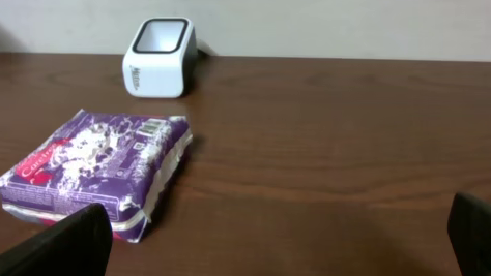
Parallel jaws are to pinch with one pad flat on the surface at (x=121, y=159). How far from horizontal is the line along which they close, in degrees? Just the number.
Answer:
81
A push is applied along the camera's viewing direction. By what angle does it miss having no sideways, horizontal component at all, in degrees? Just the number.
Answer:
54
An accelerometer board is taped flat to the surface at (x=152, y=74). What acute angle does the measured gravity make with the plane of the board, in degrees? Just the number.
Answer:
3
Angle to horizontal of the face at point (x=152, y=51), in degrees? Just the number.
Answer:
13
